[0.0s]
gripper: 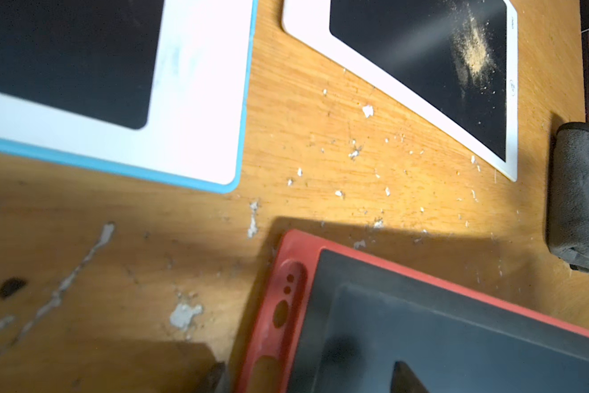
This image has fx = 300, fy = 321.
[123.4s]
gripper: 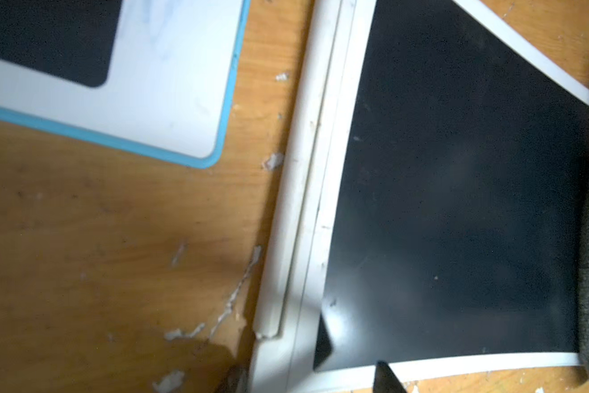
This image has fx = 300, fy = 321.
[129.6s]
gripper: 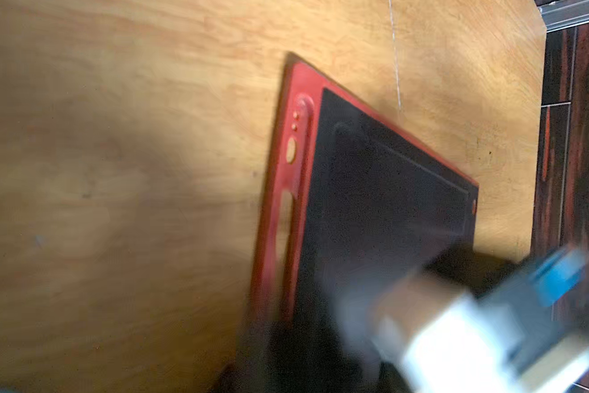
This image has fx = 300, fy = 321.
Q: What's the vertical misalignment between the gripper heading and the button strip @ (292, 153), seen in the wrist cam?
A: 0.055 m up.
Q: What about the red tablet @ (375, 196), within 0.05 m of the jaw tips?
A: no
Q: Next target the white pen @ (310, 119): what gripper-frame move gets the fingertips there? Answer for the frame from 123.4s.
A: The move is 0.003 m to the right, 0.067 m up and 0.036 m forward.
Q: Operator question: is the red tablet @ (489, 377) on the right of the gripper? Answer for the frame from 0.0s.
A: yes
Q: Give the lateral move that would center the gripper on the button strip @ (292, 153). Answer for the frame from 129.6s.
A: My estimate is 0.003 m to the left.
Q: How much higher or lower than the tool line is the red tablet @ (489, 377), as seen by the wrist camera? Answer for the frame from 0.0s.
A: Nudge it 0.033 m down.
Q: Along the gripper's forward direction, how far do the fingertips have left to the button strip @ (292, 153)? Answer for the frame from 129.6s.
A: 0.042 m more.
